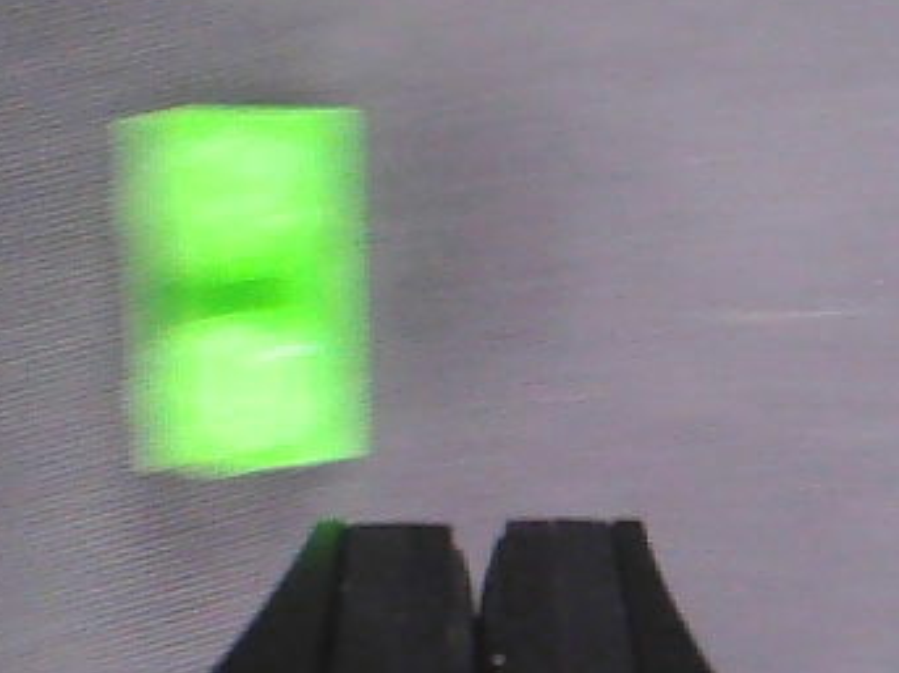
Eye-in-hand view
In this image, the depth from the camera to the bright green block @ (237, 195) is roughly 0.201 m.
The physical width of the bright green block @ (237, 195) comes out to 0.047 m.
